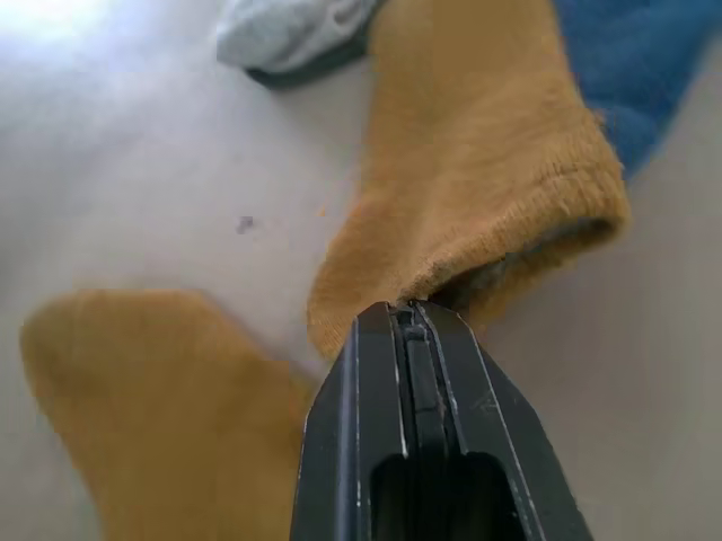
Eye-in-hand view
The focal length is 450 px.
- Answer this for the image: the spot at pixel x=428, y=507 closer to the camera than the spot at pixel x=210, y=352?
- Yes
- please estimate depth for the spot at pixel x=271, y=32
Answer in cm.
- 19.4 cm
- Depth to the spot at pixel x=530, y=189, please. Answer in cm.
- 8.6 cm
